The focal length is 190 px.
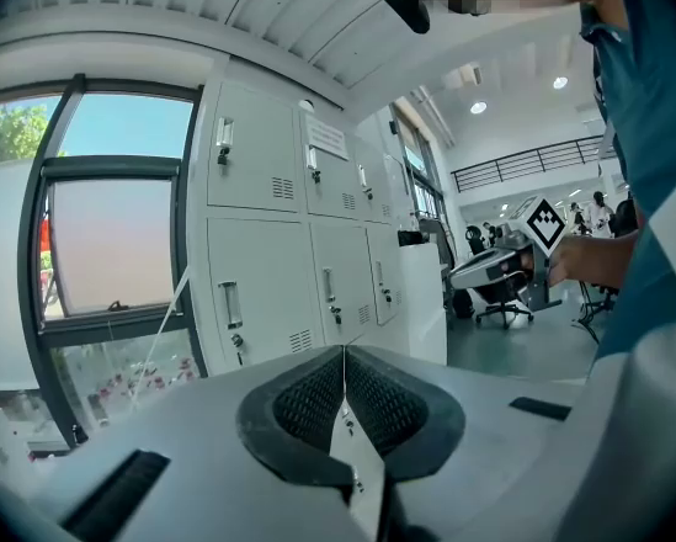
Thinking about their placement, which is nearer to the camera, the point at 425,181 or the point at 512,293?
the point at 512,293

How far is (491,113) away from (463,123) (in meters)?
1.122

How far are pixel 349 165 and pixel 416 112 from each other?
5495 millimetres

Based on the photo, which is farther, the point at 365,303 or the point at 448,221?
the point at 448,221

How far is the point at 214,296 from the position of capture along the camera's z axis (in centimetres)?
38.3

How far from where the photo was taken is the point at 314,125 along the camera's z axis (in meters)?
0.622

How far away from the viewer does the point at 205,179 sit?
1.204 ft

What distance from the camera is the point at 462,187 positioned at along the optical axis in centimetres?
567.2

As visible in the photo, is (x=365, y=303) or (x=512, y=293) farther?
(x=365, y=303)

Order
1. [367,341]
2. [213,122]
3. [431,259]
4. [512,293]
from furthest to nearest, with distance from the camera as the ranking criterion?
1. [431,259]
2. [367,341]
3. [213,122]
4. [512,293]

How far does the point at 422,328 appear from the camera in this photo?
41.18 inches

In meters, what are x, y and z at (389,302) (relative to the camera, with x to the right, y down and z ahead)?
(0.251, 0.156, 0.884)

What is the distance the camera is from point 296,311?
0.532m

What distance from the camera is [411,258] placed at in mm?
1038

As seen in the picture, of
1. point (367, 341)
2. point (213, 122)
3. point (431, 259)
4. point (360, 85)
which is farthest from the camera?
point (360, 85)

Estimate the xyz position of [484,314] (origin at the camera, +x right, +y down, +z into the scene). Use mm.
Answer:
(1890, 600, 2017)

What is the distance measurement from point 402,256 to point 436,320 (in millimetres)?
541

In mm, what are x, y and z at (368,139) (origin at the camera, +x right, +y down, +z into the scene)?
(348, -1490, 1800)

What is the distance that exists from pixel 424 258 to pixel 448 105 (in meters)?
6.745

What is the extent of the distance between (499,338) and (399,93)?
8.776 feet

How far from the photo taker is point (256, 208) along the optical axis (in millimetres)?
464

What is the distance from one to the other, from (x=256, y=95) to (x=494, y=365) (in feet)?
7.282

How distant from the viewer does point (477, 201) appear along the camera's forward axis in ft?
17.817
